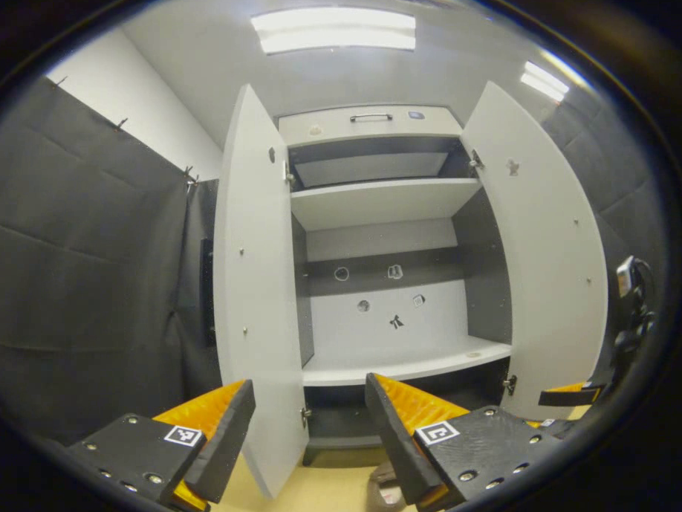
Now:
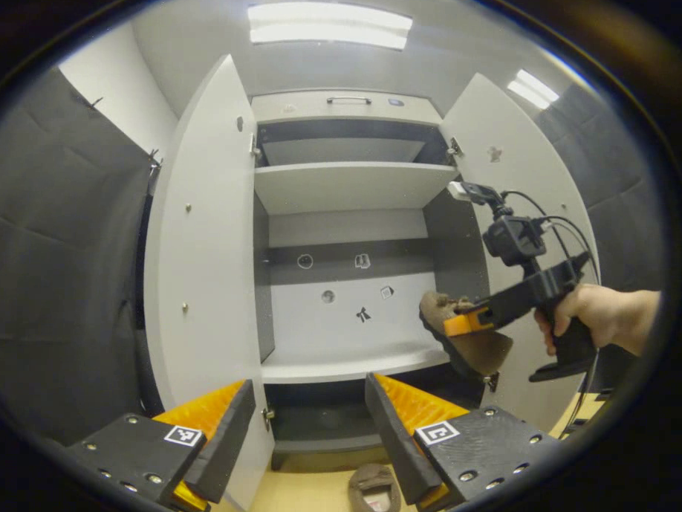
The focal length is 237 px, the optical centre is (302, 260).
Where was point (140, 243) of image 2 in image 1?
[184, 257]
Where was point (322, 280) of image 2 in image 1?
[358, 291]
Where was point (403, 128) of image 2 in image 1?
[426, 141]
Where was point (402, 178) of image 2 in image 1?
[427, 193]
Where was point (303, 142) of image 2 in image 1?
[333, 161]
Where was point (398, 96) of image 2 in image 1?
[417, 108]
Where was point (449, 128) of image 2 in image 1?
[470, 140]
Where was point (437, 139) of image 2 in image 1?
[459, 150]
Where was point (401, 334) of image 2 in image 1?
[432, 339]
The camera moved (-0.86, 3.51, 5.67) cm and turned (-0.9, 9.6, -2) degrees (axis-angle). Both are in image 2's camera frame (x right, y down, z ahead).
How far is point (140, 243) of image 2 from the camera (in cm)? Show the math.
Match in image 1: (184, 257)
Lens distortion: too large to triangulate
Depth by eye ≈ 99.8 cm
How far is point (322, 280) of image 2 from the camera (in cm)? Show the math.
Match in image 1: (358, 291)
Lens distortion: small
Corrected for the turn = (358, 291) rotated by (0.9, -9.6, 2) degrees = (316, 288)
Disparity in y = 288 - 280 = 8 px, too small to triangulate
Depth by eye ≈ 68.0 cm
